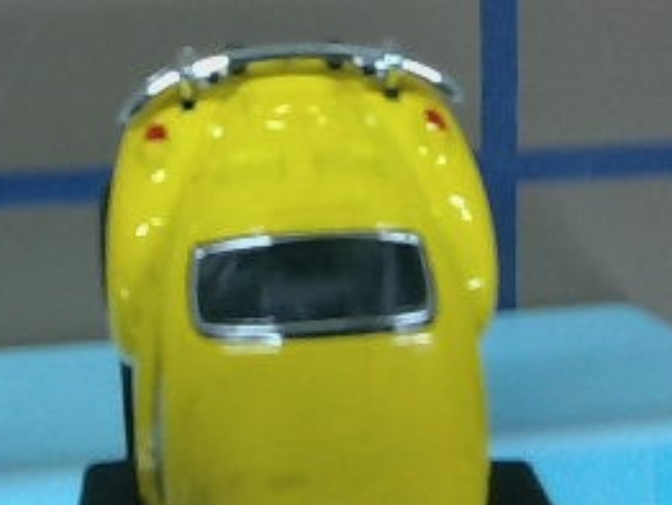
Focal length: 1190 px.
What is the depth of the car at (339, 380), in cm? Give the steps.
True size ~ 3.9 cm
Edge pixels: (129, 380), (483, 380)
Size in pixels = 483 - 129 = 354 px
Depth = focal length * true size / size in pixels = 1190 * 3.9 / 354 = 13.1 cm
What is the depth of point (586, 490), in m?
0.34
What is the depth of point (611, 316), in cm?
33.0
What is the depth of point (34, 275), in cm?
33.1
